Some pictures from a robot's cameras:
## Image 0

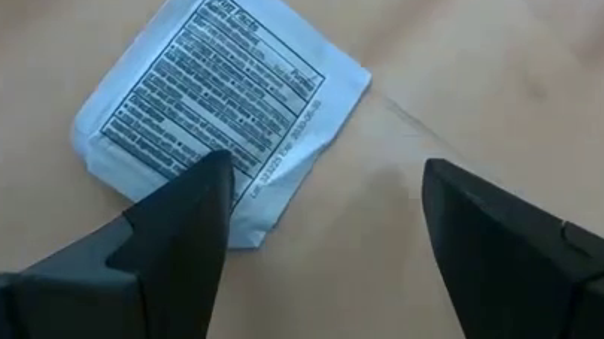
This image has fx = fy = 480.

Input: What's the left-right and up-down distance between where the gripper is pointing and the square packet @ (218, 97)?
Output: 2.6 centimeters to the left, 2.1 centimeters up
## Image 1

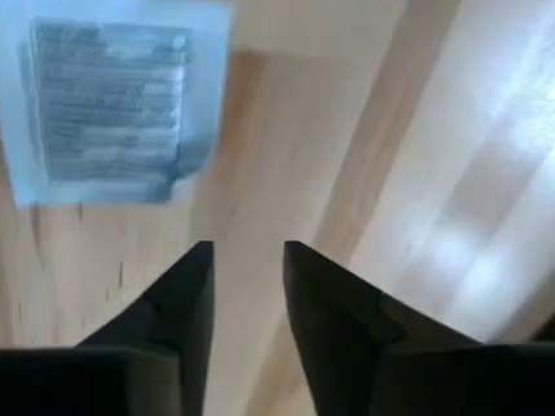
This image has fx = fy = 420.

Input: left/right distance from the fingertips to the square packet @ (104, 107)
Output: 3.9 centimeters to the left
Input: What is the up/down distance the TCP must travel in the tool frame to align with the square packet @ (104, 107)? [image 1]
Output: 3.7 centimeters up
